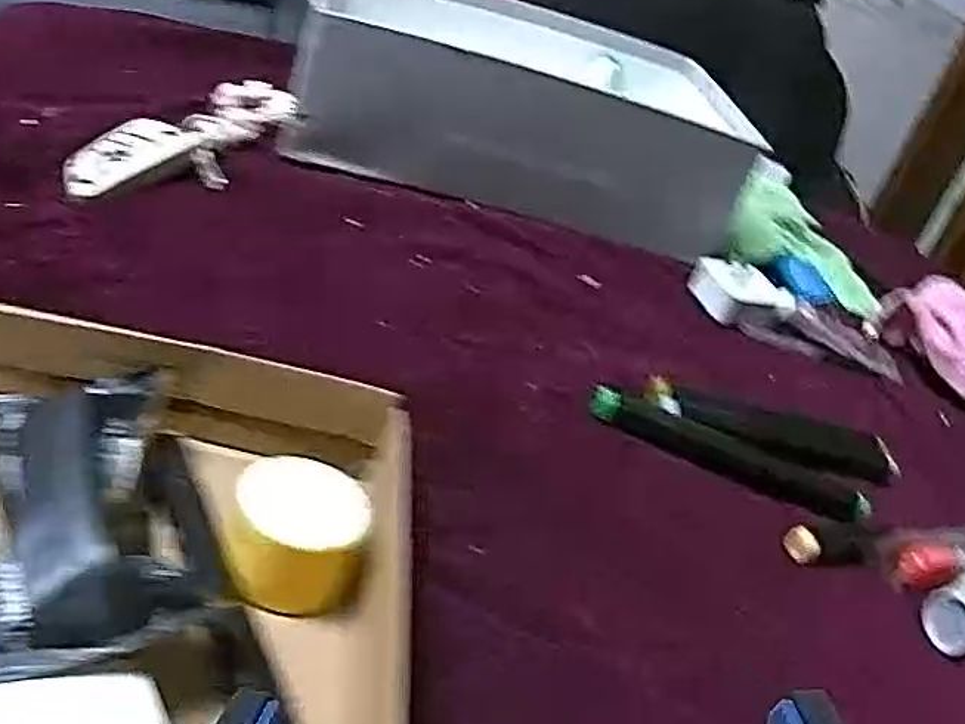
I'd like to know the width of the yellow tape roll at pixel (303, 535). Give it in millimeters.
I'd estimate 45 millimeters.
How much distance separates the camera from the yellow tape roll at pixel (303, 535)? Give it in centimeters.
The camera is 25.3 centimeters from the yellow tape roll at pixel (303, 535).
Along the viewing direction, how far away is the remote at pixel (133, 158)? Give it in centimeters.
Around 41.1 centimeters.
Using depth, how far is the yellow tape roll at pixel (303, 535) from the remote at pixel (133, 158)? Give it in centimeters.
About 27.5 centimeters apart.
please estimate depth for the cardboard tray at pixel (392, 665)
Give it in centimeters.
Depth: 22.8 centimeters.
